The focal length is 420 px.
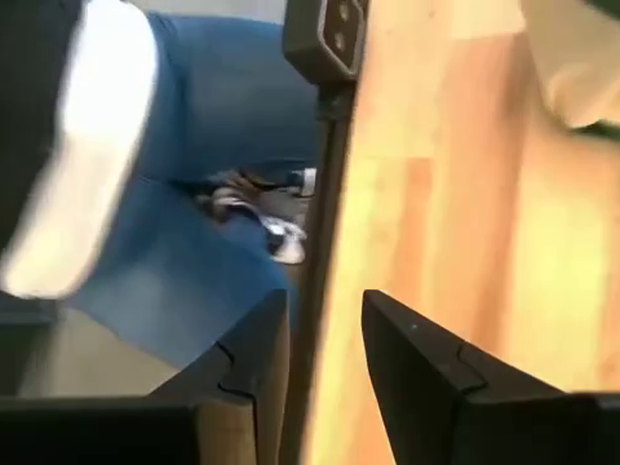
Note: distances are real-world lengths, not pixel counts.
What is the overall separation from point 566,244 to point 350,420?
0.14 m

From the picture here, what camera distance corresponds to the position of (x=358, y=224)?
245 millimetres

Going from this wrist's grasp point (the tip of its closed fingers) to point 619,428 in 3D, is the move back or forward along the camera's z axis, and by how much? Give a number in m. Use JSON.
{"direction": "back", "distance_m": 0.073}

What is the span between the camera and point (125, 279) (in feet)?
1.85

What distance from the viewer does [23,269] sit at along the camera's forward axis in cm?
47.9

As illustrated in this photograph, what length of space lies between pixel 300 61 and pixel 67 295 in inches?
19.15

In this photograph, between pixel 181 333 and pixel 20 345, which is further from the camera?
pixel 20 345

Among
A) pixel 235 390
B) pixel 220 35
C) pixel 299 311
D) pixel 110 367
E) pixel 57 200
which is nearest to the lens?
pixel 235 390

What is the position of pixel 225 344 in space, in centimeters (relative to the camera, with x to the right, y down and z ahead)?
(-1.5, 2.0, 7.3)

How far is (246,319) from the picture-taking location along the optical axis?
0.09 meters

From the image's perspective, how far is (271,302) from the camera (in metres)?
0.10

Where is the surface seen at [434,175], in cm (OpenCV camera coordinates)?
(6.7, -3.1, 23.0)

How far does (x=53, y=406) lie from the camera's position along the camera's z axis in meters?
0.03

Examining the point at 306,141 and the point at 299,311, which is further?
the point at 306,141

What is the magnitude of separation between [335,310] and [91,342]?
1533 mm

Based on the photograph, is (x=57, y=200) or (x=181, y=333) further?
(x=181, y=333)

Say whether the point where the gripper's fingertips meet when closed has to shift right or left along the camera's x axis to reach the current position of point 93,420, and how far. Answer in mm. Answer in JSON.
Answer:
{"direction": "left", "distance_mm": 24}

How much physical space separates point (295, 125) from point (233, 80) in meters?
0.12

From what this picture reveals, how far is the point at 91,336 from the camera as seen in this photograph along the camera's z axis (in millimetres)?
1493

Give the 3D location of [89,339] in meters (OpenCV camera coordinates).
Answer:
(-0.812, 0.392, 1.495)

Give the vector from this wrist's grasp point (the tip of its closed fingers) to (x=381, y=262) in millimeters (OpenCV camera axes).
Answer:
(34, -2, 125)

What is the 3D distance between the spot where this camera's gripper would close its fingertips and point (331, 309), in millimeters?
137

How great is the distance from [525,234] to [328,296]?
108 millimetres

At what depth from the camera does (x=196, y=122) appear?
55.3 cm

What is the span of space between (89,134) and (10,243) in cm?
15.5

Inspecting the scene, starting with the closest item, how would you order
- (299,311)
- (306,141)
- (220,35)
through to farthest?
(299,311), (220,35), (306,141)

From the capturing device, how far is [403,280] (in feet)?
0.75
